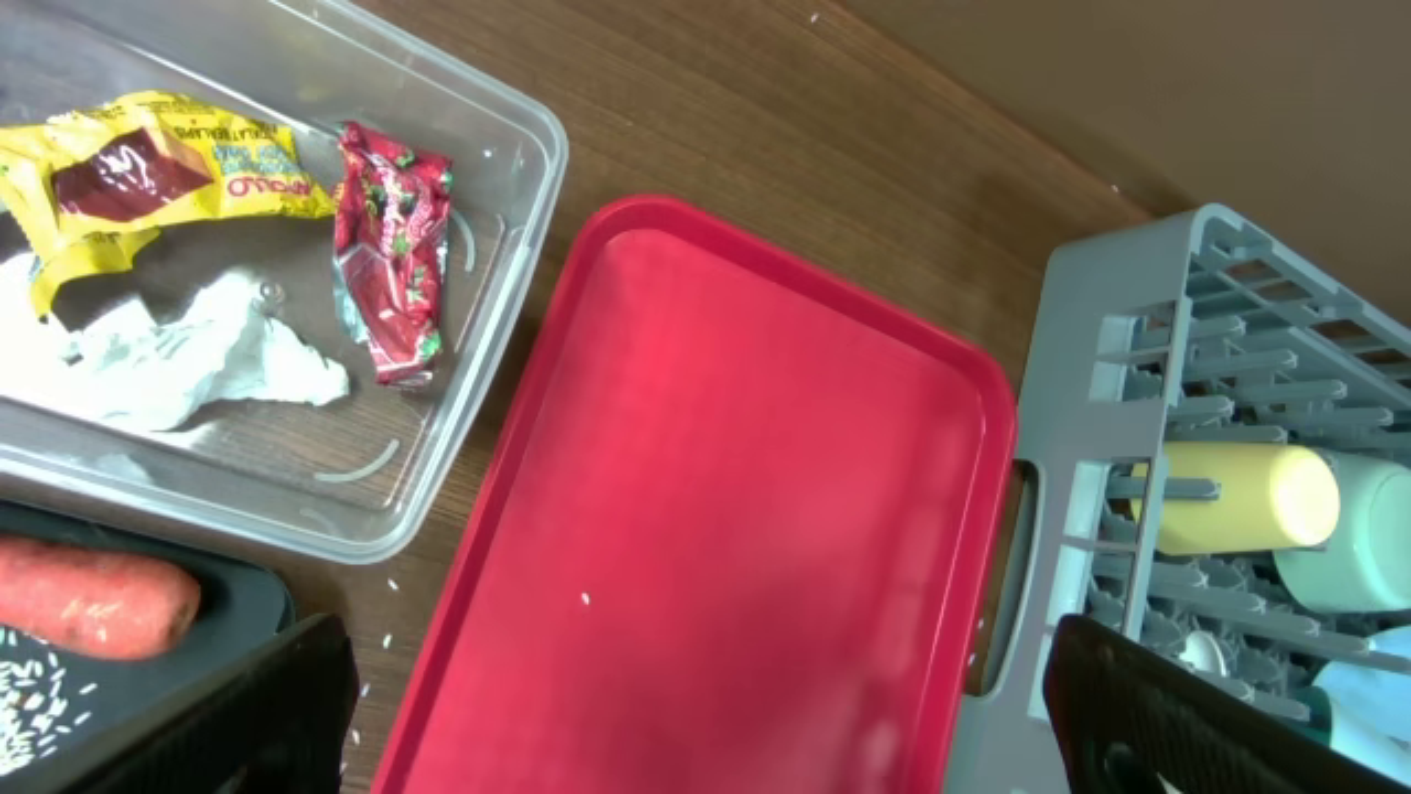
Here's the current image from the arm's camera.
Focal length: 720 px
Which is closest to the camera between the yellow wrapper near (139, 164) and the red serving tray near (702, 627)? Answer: Comparing the yellow wrapper near (139, 164) with the red serving tray near (702, 627), the nearer to the camera is the yellow wrapper.
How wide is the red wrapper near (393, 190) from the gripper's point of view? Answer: Edge to edge, the red wrapper near (393, 190) spans 4.7 cm.
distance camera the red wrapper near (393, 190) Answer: Seen from the camera, the red wrapper near (393, 190) lies at a depth of 33.0 cm.
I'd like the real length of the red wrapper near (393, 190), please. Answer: Lengthwise, the red wrapper near (393, 190) comes in at around 10.8 cm.
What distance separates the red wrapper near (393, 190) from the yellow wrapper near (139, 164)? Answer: In the real scene, the red wrapper near (393, 190) and the yellow wrapper near (139, 164) are separated by 9.4 cm, point to point.
